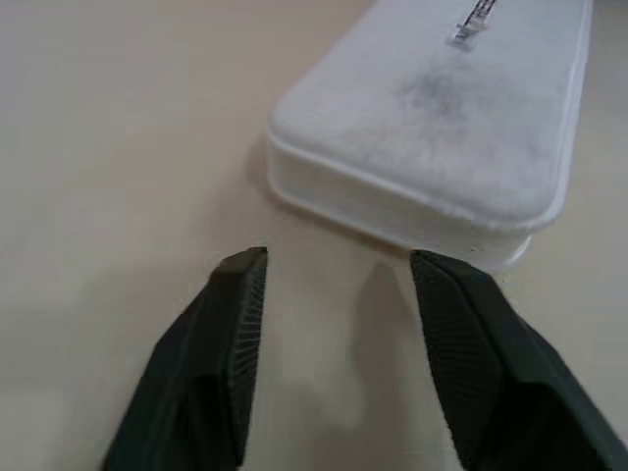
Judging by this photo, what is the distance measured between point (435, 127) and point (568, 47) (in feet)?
0.243

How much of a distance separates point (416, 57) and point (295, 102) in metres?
0.047

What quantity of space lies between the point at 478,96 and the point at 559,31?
61 mm

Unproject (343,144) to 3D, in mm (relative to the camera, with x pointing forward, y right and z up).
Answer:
(102, 8, 24)

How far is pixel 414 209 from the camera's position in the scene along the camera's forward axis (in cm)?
10.1

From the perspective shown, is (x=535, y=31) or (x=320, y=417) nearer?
(x=320, y=417)

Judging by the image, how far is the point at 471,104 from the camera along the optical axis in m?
0.113

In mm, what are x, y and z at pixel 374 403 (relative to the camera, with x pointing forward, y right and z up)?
(90, 14, -39)

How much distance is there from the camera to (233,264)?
0.081m

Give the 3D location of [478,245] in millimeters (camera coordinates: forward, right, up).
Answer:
(102, 43, -2)

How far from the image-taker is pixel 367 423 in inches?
3.43

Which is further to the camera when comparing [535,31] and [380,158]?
[535,31]

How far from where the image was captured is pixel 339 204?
0.114 metres

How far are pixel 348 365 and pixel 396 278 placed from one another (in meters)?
0.030

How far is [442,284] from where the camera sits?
8.0cm

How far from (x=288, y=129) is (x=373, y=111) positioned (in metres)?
0.025

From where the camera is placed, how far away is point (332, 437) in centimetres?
8.6

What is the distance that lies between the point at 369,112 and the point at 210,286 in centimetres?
6.7

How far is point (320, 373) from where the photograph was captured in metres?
0.094

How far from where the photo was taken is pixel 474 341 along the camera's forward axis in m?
0.066
